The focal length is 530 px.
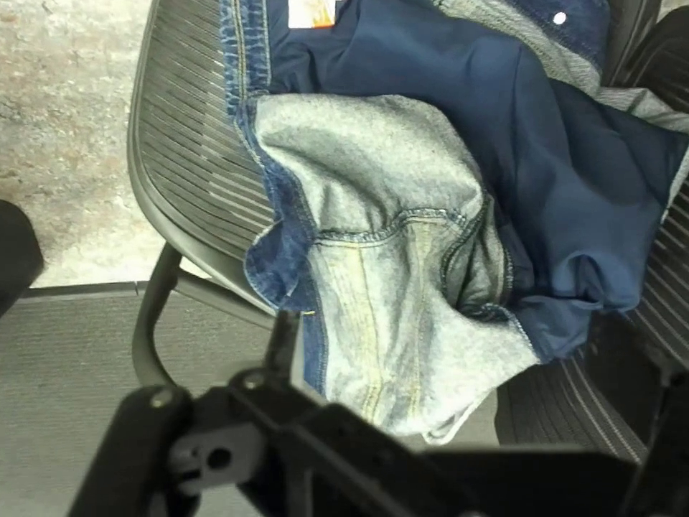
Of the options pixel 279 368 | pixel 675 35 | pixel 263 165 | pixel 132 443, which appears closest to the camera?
pixel 132 443

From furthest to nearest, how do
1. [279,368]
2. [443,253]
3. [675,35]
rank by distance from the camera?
[675,35], [443,253], [279,368]

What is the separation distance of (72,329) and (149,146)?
79.7 cm

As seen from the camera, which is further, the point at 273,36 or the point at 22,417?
the point at 22,417

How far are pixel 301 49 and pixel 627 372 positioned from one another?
0.351 metres

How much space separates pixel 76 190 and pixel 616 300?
40.87 inches

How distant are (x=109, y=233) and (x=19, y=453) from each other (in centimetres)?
72.5

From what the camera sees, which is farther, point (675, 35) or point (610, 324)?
point (675, 35)

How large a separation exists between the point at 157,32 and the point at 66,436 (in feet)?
3.866

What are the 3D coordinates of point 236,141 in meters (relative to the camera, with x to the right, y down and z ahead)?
(-0.113, -0.122, 0.550)

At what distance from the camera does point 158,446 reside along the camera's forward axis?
9.4 cm

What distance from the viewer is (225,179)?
1.838ft

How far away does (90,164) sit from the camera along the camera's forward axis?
3.420 feet

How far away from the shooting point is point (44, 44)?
953 millimetres

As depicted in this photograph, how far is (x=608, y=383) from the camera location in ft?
0.478

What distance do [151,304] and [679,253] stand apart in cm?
45.4

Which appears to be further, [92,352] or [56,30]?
[92,352]

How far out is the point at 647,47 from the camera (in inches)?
19.57

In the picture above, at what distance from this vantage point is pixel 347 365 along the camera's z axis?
0.470 metres

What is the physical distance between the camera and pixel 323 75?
1.355 ft

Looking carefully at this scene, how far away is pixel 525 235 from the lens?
1.195 ft

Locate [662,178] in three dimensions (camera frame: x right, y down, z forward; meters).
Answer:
(0.204, -0.051, 0.340)

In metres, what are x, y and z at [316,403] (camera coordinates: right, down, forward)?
(-0.005, 0.028, 0.100)
